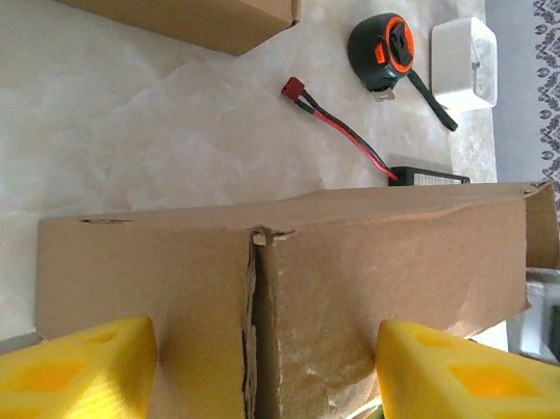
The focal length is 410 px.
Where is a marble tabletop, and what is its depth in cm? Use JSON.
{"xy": [93, 124], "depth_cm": 20.2}
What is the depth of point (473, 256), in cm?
13.4
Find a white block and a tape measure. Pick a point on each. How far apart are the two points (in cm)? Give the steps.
White block: at (464, 63), depth ≈ 41.3 cm
Tape measure: at (382, 49), depth ≈ 31.8 cm
Gap in the image plane ≈ 11.4 cm
Depth gap = 41.3 − 31.8 = 9.5 cm
Total distance = √(gap in the image plane² + depth gap²) = √(11.4² + 9.5²) = 14.8 cm
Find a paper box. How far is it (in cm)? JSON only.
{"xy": [374, 259], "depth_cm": 9.7}
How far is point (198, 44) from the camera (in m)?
0.24
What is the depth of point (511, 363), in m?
0.07
